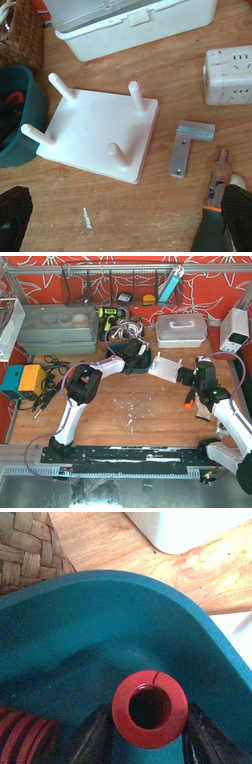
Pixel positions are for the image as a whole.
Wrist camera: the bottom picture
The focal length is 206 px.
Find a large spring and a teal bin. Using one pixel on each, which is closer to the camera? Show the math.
Large spring: at (150, 681), depth ≈ 8.4 cm
Teal bin: at (78, 627), depth ≈ 10.4 cm
Comparison: 8.4 < 10.4
Closer: large spring
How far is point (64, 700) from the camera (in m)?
0.123
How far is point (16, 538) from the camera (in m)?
0.089
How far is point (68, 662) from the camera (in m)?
0.126
